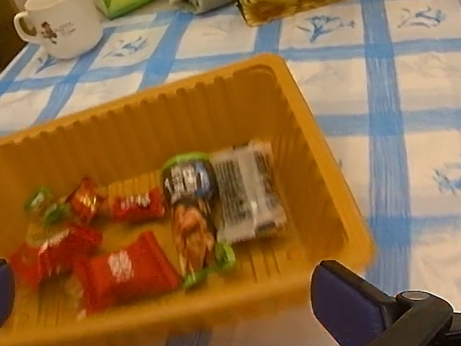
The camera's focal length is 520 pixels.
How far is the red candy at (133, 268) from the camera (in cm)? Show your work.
True size ≈ 6.2 cm
Edges: (81, 285), (167, 258)
Size in pixels = √((167 - 81)² + (285 - 258)²) = 90 px
Distance from the camera = focal length × true size / size in pixels = 520 × 6.2 / 90 = 35.8 cm
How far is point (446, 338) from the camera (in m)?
0.077
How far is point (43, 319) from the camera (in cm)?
35.3
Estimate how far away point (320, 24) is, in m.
0.539
